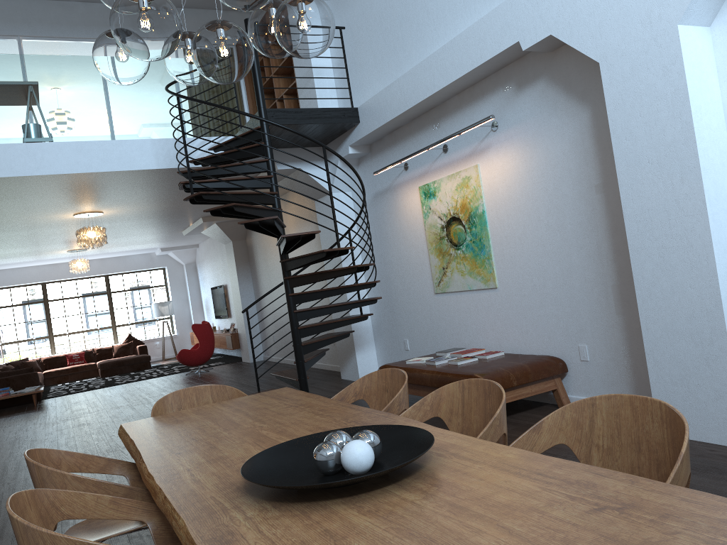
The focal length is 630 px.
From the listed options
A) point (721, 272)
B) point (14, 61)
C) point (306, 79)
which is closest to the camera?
point (721, 272)

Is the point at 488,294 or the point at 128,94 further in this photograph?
the point at 128,94

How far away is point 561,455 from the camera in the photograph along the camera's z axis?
4.10 m

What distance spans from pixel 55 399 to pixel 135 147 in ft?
21.5

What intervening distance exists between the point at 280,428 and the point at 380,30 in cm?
582

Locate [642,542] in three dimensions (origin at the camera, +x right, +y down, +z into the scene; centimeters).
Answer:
(53, 51, 119)

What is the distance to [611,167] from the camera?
4.66 meters

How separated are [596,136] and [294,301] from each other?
3526mm

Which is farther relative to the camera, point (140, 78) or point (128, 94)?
point (128, 94)

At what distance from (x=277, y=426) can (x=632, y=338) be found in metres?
3.09

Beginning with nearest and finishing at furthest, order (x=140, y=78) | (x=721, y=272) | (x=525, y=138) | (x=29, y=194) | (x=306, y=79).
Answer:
(x=140, y=78), (x=721, y=272), (x=525, y=138), (x=29, y=194), (x=306, y=79)

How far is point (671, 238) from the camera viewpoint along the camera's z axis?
396 centimetres

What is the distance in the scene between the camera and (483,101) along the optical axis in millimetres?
5847

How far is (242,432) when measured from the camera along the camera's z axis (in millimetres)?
2717

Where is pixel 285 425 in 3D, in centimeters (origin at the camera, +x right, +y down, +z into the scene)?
(-34, 66, 273)

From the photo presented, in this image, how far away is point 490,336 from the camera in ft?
20.4

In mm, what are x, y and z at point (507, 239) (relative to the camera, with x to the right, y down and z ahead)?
(1326, -305, 5808)

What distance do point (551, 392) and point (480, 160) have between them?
2.23 m

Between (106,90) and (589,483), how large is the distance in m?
7.24

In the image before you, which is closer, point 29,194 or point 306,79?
point 29,194

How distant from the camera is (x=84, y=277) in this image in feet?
55.7

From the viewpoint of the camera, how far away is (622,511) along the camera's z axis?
52.7 inches

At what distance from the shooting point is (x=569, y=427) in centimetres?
214
